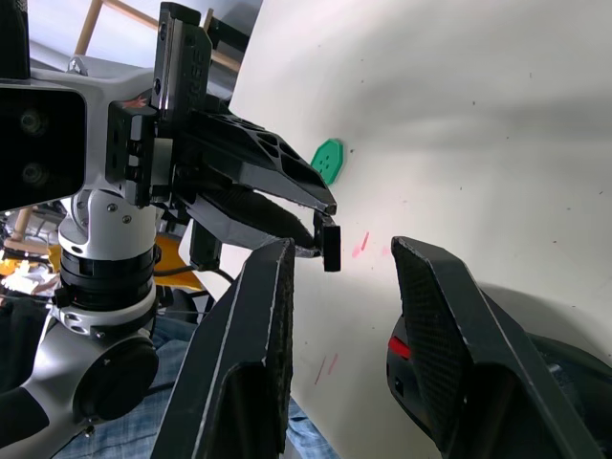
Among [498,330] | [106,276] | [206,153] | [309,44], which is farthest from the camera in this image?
[309,44]

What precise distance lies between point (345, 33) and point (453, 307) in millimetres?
357

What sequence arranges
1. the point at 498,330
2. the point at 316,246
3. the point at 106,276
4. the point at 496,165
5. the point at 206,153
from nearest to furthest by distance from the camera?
1. the point at 498,330
2. the point at 316,246
3. the point at 206,153
4. the point at 496,165
5. the point at 106,276

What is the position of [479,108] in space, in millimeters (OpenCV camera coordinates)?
(97, -65, 209)

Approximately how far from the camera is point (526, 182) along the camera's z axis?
0.576 feet

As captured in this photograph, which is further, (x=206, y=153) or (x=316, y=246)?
(x=206, y=153)

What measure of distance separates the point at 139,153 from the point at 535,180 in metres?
0.172

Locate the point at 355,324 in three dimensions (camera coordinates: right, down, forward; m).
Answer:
(0.032, 0.065, 0.246)

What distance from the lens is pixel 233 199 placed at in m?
0.143

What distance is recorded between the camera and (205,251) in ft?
0.537

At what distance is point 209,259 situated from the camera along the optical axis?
0.166 meters

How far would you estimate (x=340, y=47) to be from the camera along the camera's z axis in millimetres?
361

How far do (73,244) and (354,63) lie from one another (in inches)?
10.36

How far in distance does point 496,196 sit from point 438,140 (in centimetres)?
5.7

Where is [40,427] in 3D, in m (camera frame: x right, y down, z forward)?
(-0.176, 0.134, 0.245)

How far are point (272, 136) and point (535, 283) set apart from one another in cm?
12.8

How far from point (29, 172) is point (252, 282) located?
0.334 ft

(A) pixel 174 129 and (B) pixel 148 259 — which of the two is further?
(B) pixel 148 259

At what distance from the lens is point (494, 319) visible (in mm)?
64

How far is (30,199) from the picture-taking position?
5.00 inches

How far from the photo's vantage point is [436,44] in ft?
0.822

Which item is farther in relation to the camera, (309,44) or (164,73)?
(309,44)

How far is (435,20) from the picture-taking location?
258 mm
